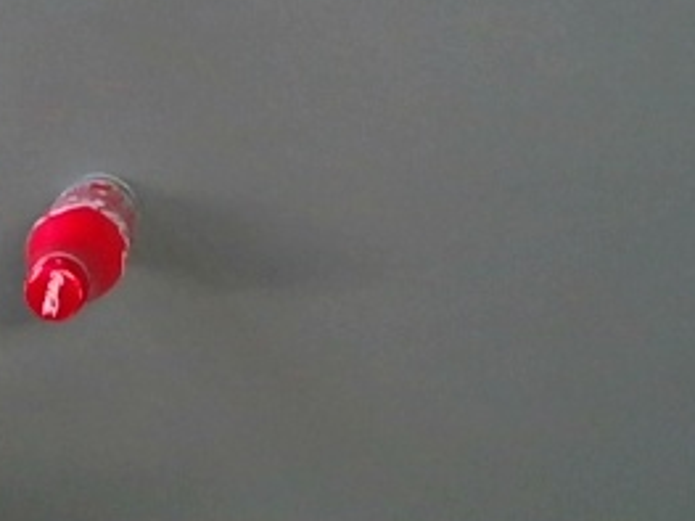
**Question:** At which pixel can you see a bottle, and how far away, in millimetres?
**Answer:** 70,249, 479 mm

